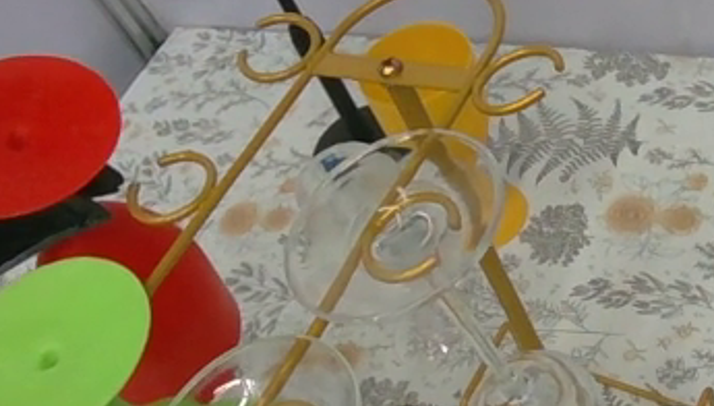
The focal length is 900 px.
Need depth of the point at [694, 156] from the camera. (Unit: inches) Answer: I'd say 27.2 in.
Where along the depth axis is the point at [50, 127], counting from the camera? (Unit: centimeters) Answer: Roughly 35.9 cm.
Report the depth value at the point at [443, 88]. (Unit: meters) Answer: The camera is 0.334 m from the point at [443, 88].
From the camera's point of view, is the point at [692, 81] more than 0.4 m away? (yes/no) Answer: Yes.
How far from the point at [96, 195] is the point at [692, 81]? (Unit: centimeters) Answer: Somewhere around 53.4 cm.
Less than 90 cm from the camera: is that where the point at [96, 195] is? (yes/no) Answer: Yes.
